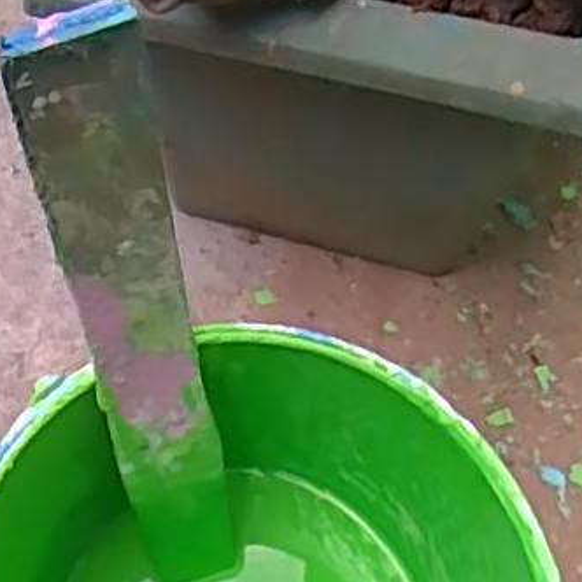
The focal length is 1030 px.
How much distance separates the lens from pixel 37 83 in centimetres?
21.7

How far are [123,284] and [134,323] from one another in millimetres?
20

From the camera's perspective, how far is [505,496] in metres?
0.34

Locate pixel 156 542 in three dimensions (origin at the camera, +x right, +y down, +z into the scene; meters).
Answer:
(-0.058, 0.106, 0.452)

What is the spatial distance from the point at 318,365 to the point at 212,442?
0.173ft

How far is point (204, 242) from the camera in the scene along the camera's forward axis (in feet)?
1.90

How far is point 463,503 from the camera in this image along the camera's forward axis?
43.3 cm

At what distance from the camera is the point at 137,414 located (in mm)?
345

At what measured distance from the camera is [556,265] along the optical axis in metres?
0.59

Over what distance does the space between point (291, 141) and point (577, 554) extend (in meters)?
0.24

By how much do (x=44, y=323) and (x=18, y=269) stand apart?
4.1 centimetres

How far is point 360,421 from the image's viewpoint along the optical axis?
414 millimetres

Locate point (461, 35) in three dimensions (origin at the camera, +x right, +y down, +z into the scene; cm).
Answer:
(6.0, -9.0, 36.3)

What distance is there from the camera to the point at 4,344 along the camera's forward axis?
544 mm

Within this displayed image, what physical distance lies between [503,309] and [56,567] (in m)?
0.27

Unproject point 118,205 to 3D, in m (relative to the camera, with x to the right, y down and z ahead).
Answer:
(-0.045, -0.022, 0.262)

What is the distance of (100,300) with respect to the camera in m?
0.29

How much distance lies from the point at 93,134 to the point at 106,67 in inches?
0.80
